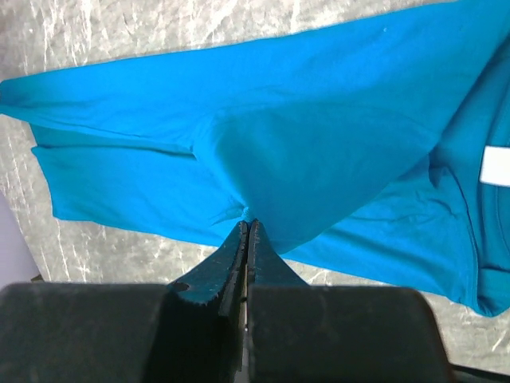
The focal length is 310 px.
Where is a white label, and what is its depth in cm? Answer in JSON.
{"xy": [495, 173], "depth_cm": 21.5}
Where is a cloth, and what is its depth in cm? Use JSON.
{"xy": [369, 133], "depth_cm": 22.7}
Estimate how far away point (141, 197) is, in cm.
42.0
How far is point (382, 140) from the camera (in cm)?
22.4
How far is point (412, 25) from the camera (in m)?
0.206
